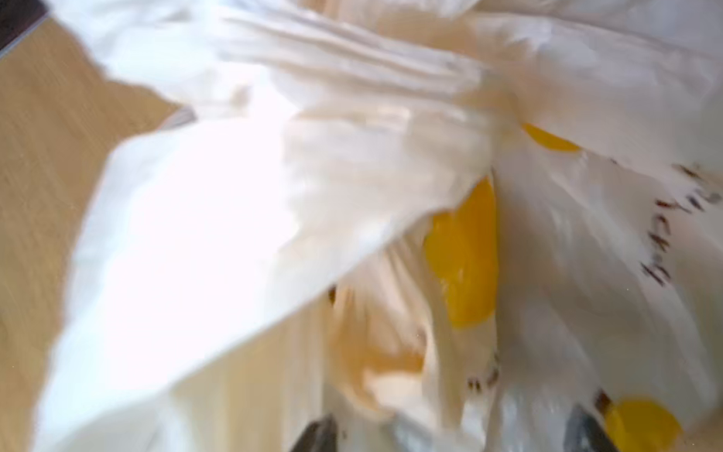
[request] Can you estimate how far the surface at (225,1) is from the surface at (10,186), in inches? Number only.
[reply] 17.2
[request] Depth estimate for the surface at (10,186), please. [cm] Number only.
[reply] 45.7
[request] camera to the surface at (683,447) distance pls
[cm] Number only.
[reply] 22.2
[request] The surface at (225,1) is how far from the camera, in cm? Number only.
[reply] 9.7
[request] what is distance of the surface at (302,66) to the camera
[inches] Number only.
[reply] 3.7
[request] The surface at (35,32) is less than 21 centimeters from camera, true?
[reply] No.
